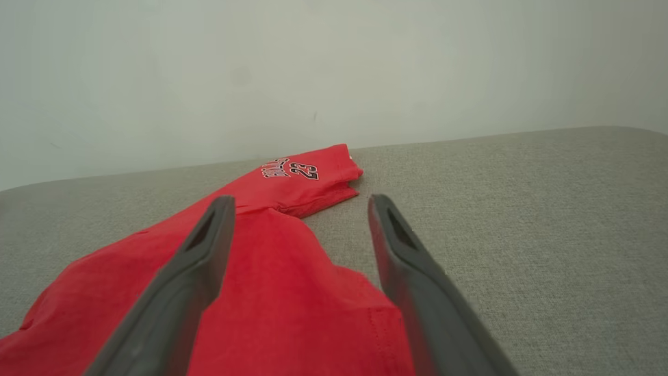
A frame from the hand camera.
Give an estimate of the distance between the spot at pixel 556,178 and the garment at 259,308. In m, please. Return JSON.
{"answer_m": 0.286}
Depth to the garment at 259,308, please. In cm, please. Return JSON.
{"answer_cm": 21.6}
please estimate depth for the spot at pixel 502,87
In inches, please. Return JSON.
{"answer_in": 20.4}
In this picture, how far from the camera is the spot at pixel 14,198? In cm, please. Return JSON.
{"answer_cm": 46.0}
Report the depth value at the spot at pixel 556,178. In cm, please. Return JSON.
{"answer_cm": 32.1}
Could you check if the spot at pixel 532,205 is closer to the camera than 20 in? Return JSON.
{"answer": true}
